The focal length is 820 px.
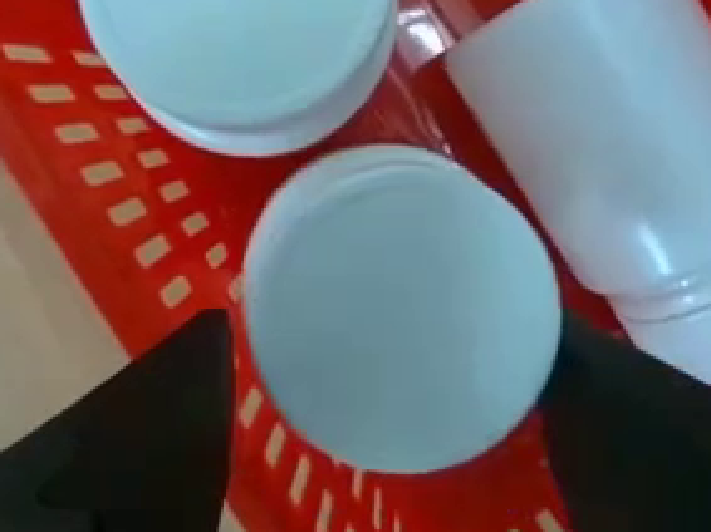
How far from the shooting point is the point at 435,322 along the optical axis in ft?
0.288

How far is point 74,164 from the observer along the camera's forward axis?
4.51 inches

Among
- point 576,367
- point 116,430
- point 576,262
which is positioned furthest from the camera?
point 576,262

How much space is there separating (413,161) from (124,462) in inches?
1.70

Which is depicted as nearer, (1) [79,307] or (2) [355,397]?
(2) [355,397]

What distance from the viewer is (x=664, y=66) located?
12.6 centimetres

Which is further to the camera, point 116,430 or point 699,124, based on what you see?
point 699,124

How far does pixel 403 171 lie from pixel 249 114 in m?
0.020

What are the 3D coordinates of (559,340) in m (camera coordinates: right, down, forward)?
(0.022, 0.008, 0.089)

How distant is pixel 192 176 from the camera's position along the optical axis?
0.146 m

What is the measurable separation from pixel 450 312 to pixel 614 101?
2.31 inches

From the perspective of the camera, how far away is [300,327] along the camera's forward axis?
0.087 m

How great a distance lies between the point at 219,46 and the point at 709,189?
82 millimetres

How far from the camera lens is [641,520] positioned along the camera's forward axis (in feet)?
0.267

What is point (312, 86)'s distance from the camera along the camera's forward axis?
0.093 m

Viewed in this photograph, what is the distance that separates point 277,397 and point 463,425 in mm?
20

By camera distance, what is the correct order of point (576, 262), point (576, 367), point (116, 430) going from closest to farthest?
point (116, 430) < point (576, 367) < point (576, 262)

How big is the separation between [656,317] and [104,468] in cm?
10.4

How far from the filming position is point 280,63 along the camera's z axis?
0.092 m

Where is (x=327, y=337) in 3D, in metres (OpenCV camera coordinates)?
(-0.003, 0.007, 0.087)

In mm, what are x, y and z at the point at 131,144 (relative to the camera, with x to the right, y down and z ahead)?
(-37, -20, 132)

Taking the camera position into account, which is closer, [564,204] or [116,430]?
[116,430]

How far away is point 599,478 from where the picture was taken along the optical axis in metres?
0.089
